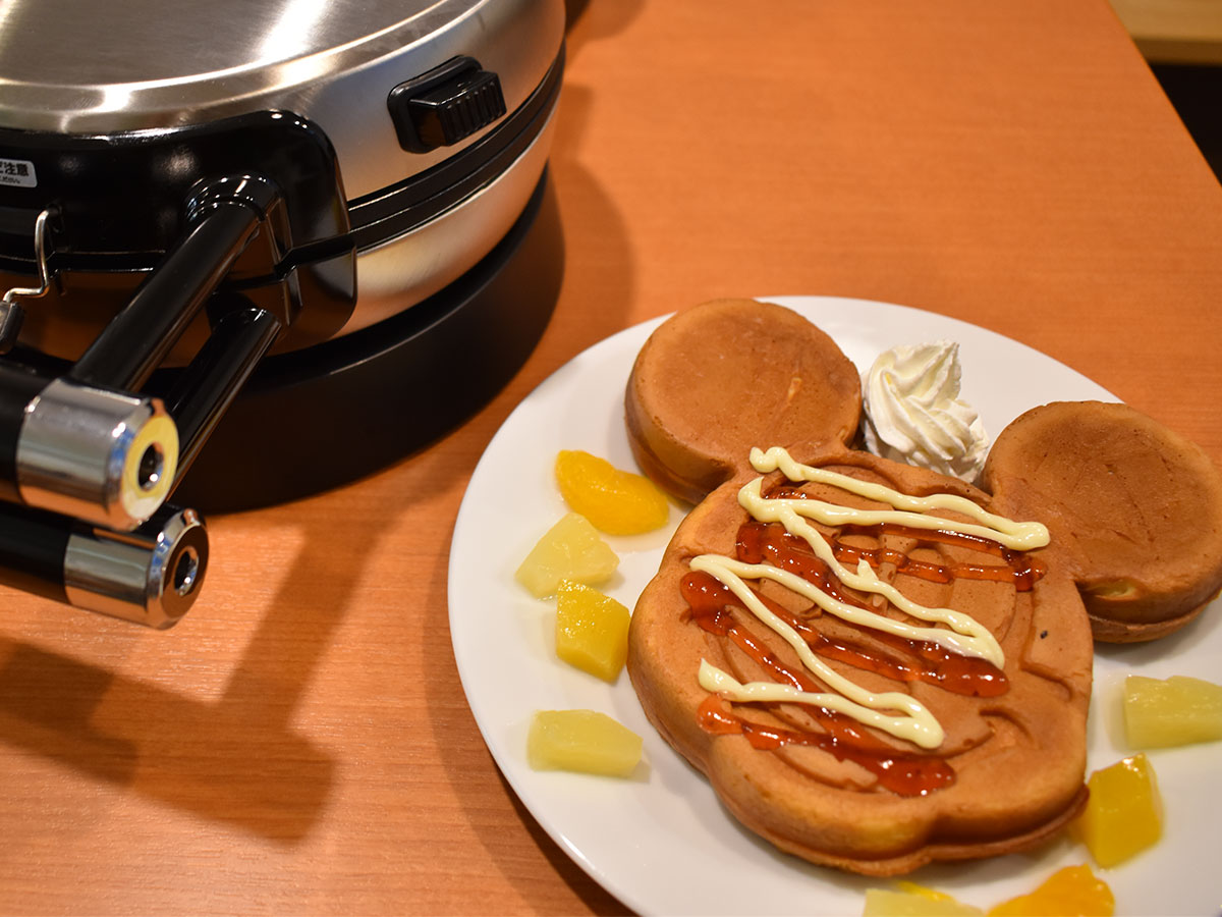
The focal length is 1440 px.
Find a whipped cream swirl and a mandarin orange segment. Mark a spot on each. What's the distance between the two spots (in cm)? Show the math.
Whipped cream swirl: pixel (923, 411), depth ≈ 37.8 cm
Mandarin orange segment: pixel (610, 494), depth ≈ 37.2 cm
Difference across the image ≈ 8.5 cm
Depth difference = 37.8 − 37.2 = 0.6 cm
Straight-line distance = √(difference across the image² + depth difference²) = √(8.5² + 0.6²) = 8.5 cm
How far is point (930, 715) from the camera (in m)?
0.315
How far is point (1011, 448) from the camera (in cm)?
36.5
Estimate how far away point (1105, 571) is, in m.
0.341
